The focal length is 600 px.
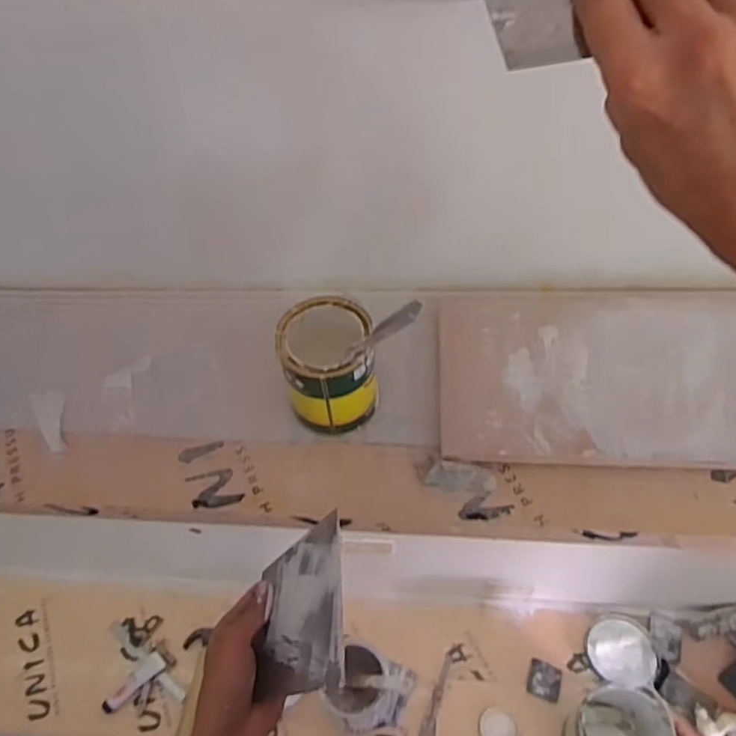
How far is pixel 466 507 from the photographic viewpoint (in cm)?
66.2

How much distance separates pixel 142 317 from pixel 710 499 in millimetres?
730

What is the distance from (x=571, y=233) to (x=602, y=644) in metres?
1.256

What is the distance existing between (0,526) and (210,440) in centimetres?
147.5

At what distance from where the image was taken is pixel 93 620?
1.661m

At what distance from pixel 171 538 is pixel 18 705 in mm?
552

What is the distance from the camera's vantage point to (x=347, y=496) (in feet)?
2.248

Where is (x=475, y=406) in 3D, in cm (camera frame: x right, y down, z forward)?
(12.5, 4.5, 71.0)

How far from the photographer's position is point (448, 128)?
0.752m

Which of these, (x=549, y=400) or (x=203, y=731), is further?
(x=549, y=400)

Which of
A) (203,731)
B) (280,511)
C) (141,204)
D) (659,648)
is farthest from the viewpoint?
(659,648)

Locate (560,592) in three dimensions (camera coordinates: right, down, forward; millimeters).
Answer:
(517, 606, 1651)

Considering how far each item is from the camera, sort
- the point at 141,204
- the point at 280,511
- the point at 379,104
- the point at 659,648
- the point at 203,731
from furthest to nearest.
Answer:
the point at 659,648, the point at 141,204, the point at 379,104, the point at 280,511, the point at 203,731

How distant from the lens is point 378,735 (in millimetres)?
1482

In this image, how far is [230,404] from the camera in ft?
2.527

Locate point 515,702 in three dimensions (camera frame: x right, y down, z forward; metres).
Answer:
(0.367, 0.836, 1.522)

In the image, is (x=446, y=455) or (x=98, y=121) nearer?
(x=446, y=455)

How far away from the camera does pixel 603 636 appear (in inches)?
63.51

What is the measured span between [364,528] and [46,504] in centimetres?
37.2

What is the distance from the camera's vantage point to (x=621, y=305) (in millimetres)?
783

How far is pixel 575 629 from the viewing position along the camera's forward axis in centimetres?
162.4

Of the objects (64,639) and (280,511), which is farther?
(64,639)

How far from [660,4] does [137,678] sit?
175.8cm
